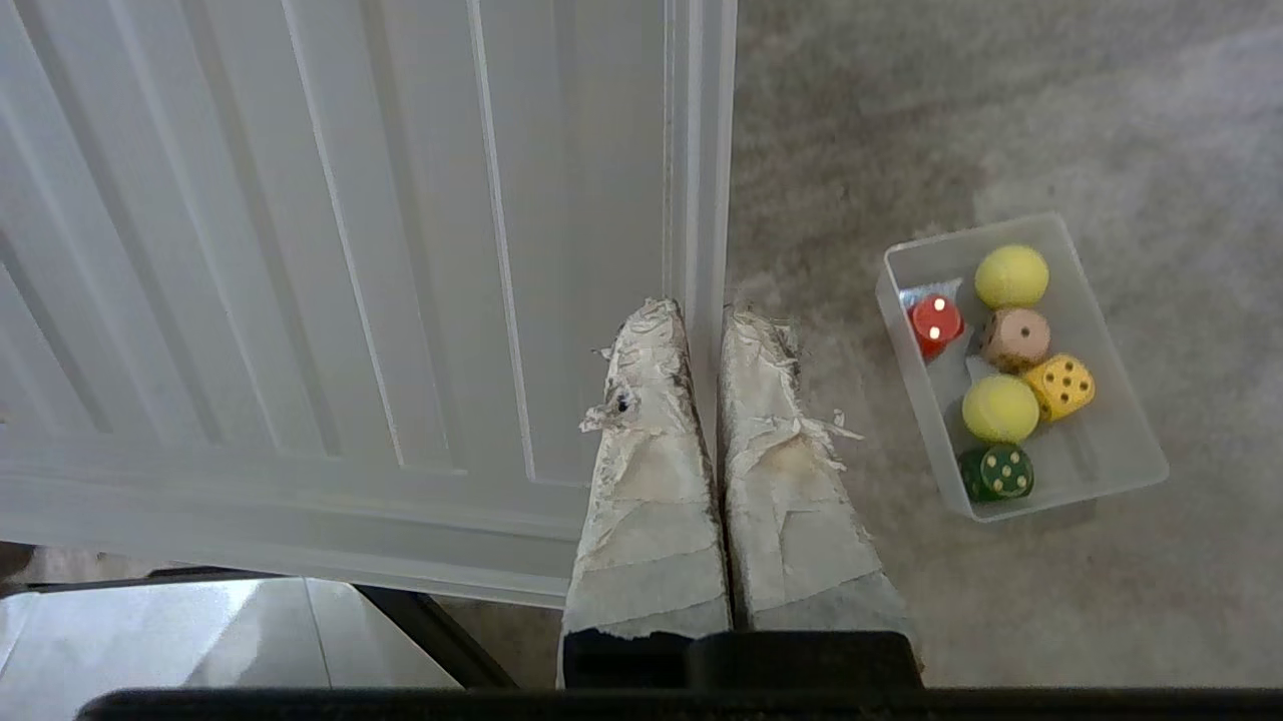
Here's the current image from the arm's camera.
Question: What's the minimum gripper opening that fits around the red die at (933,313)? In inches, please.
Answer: About 2.0 in.

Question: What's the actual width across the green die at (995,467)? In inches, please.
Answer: About 2.4 in.

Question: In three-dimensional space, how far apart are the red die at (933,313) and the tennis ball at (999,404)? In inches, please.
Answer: About 4.0 in.

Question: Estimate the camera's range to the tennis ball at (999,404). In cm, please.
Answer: About 59.8 cm.

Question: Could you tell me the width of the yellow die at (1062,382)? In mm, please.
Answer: About 53 mm.

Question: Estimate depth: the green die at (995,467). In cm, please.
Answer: About 58.8 cm.

